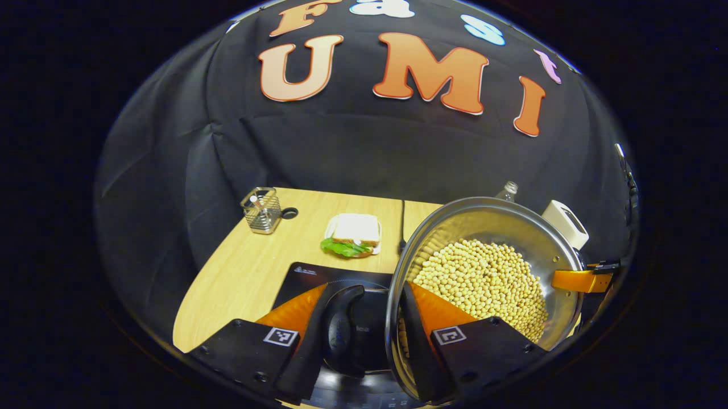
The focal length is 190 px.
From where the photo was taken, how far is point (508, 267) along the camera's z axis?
6.84 inches

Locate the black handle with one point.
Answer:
[341, 329]

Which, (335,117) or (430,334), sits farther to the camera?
(335,117)

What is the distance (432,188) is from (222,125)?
763 millimetres

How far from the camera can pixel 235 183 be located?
0.567 meters

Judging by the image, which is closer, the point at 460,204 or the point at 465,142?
the point at 460,204

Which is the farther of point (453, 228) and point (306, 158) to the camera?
point (306, 158)

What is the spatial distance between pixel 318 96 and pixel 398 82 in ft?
0.703

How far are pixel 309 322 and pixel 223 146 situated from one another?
26.58 inches

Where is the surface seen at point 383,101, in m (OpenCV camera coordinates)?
(0.051, -0.314, 0.397)

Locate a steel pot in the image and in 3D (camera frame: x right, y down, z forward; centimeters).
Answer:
[500,227], at (18.8, 3.1, 19.7)

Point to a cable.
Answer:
[402,221]

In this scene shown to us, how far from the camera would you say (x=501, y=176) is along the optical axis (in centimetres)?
50.9

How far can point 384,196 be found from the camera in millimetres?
652

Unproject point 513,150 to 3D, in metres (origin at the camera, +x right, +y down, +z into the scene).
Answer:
(0.513, -0.222, 0.436)

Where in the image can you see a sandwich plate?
(352,236)

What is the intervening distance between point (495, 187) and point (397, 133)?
43.0 centimetres

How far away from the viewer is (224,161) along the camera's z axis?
0.495 m

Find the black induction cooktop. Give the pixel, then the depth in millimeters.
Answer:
(310, 275), 320 millimeters

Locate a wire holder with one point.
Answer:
[261,211]

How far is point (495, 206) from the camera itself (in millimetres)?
182

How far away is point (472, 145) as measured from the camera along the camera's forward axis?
0.454 metres

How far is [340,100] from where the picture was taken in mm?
398
